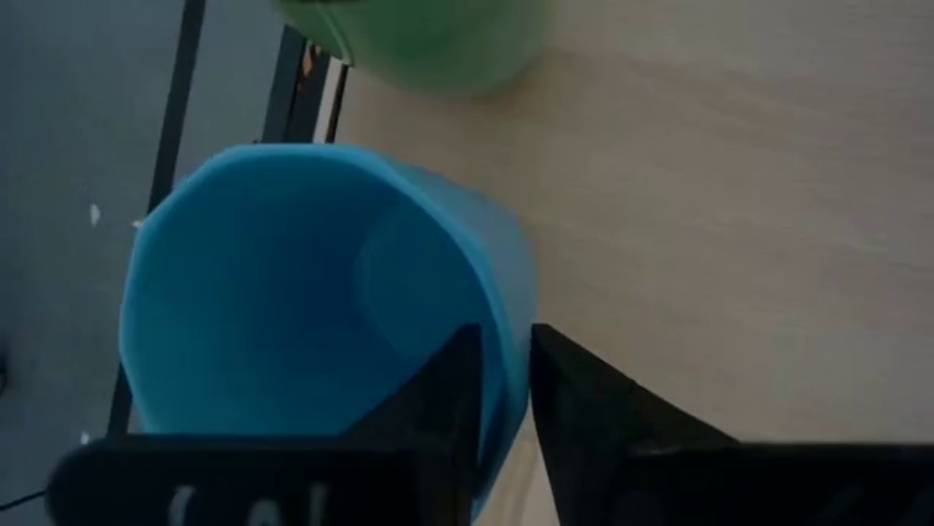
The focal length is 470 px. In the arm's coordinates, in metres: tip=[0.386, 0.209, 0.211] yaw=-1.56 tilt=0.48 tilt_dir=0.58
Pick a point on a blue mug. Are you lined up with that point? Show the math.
Blue mug: at (292, 292)
Spot straight below the gripper: (553, 324)
Gap right in the picture ≈ -0.068 m
Gap up in the picture ≈ 0.014 m
Picture right, in the arm's axes = (cos(yaw), sin(yaw)) = (cos(-1.56), sin(-1.56)) = (0.011, -1.000)
Picture up, in the arm's axes = (-sin(yaw), cos(yaw)) = (1.000, 0.011)
Move = gap right × picture right + gap up × picture up = -0.068 × (0.011, -1.000) + 0.014 × (1.000, 0.011) = (0.013, 0.068) m
New position = tip + move = (0.386, 0.209) + (0.013, 0.068) = (0.399, 0.277) m
Length of the move = √(0.013² + 0.068²) = 0.069 m
Lined up (within 0.02 m)? 0.069 ≥ 0.02, so no
